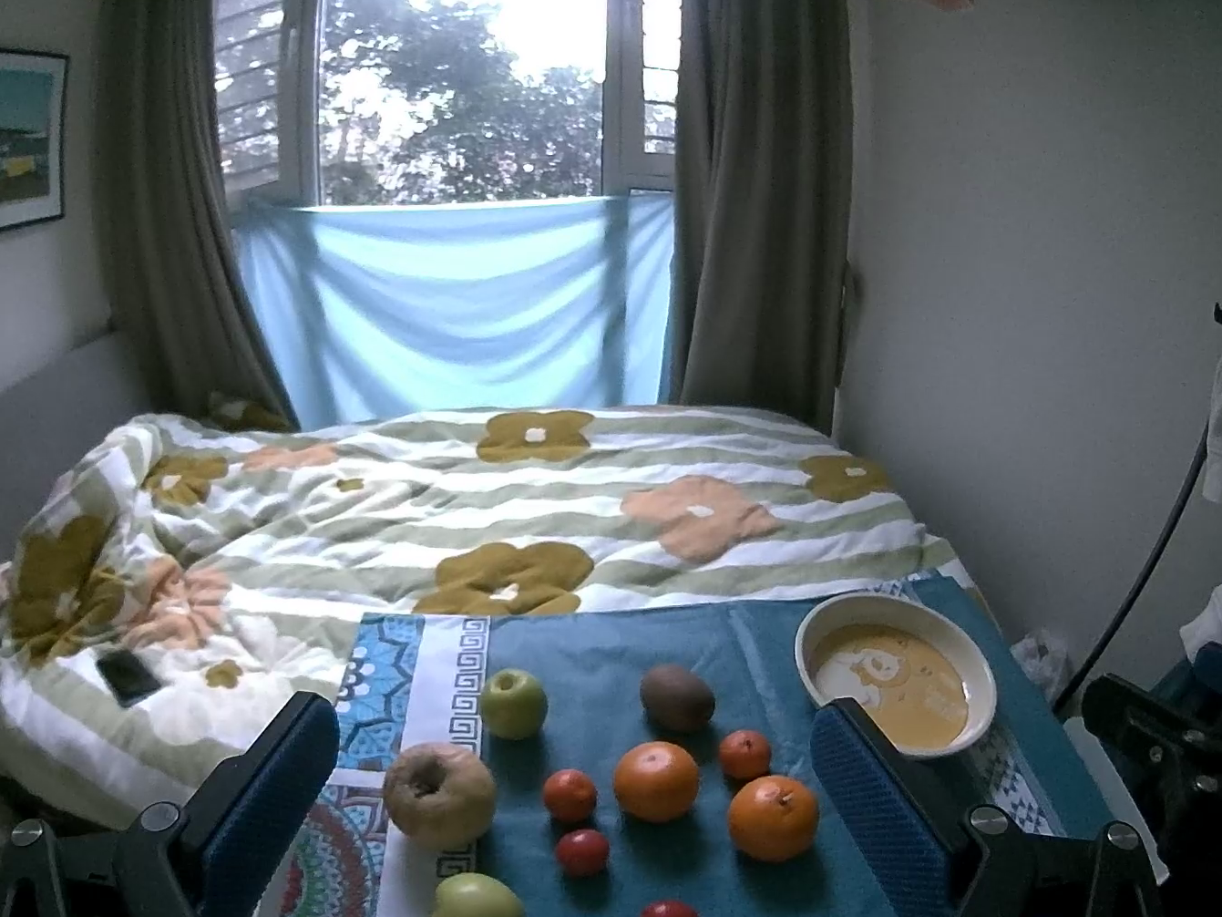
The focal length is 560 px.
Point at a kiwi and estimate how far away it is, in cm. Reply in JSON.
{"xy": [675, 696], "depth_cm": 40.3}
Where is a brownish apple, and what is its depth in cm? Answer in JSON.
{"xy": [438, 792], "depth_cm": 30.8}
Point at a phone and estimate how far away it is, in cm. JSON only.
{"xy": [127, 678], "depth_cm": 63.8}
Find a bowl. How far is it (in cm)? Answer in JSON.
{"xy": [983, 674], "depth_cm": 40.0}
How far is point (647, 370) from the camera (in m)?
1.71
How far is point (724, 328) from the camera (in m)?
1.48
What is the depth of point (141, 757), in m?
0.53
